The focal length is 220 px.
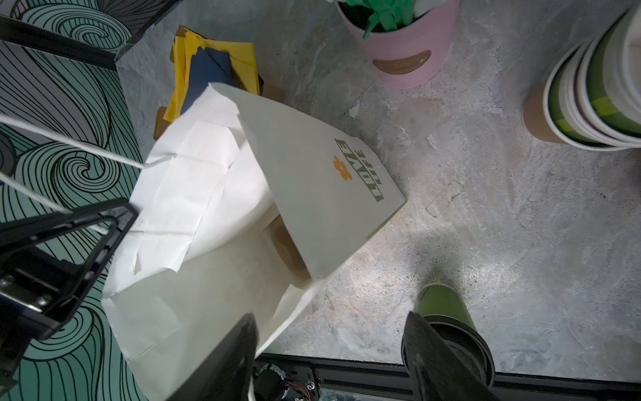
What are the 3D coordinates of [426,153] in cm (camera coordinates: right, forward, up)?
(13.6, 31.7, 5.7)

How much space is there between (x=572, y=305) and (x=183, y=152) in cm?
44.7

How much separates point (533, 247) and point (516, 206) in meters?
0.054

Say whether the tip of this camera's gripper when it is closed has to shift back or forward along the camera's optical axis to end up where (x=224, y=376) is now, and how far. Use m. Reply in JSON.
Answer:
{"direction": "back", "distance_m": 0.035}

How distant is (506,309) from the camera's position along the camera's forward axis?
0.306 m

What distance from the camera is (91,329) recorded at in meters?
0.476

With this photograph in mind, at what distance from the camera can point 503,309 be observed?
0.308 metres

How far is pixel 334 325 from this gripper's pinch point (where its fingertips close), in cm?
36.4

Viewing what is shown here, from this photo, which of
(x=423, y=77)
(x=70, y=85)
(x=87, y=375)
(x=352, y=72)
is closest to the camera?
(x=423, y=77)

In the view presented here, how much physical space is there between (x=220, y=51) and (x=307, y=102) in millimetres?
153

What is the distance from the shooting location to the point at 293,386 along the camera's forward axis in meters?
0.453

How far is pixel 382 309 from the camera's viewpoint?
375 mm

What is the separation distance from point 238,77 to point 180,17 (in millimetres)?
250

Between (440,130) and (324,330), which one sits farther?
(324,330)

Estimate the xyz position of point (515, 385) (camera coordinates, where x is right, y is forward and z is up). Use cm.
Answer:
(25.9, 31.4, -24.6)

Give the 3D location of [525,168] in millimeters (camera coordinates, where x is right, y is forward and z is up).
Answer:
(241, 277, 33)

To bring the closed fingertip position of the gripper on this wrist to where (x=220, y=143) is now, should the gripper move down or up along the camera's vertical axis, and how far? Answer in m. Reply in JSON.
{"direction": "up", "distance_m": 0.086}

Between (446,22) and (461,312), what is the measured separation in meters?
0.276

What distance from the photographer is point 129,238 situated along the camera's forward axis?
175 mm

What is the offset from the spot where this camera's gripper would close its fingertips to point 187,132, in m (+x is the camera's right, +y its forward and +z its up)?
(-0.091, 0.051, 0.090)

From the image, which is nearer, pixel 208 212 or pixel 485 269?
pixel 208 212

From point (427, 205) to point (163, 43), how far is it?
0.614 meters

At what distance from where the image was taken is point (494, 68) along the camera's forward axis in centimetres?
27.5

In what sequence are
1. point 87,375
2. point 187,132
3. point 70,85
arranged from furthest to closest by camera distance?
point 70,85
point 87,375
point 187,132

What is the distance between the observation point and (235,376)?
0.063 m

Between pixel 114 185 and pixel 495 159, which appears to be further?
pixel 114 185

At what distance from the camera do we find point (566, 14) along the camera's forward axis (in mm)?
245
